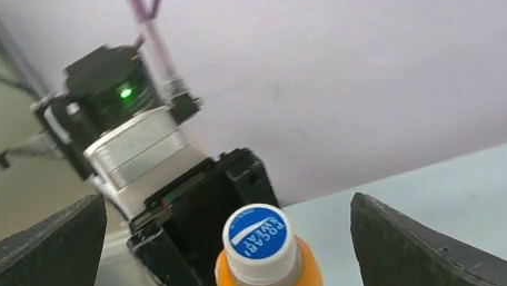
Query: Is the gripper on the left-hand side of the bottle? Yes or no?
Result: Yes.
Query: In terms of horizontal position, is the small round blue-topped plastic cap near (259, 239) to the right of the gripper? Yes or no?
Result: Yes.
